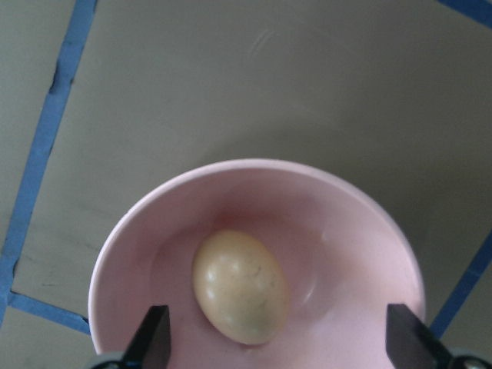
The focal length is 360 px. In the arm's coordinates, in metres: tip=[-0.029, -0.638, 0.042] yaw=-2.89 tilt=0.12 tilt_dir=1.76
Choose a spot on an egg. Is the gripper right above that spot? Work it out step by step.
Egg: at (240, 284)
Where the gripper would land: (274, 301)
Gap right in the picture: about -0.016 m
Gap up in the picture: about 0.009 m
Picture right, in the arm's axes = (cos(yaw), sin(yaw)) = (cos(-2.89), sin(-2.89)) = (-0.969, -0.249)
Picture up, in the arm's axes = (-sin(yaw), cos(yaw)) = (0.249, -0.969)
Move = gap right * picture right + gap up * picture up = -0.016 * (-0.969, -0.249) + 0.009 * (0.249, -0.969) = (0.018, -0.005) m
New position = tip + move = (-0.029, -0.638) + (0.018, -0.005) = (-0.011, -0.643) m
Length of the move = sqrt(0.018^2 + (-0.005)^2) = 0.019 m
Lined up (within 0.02 m)? 0.019 < 0.02, so yes
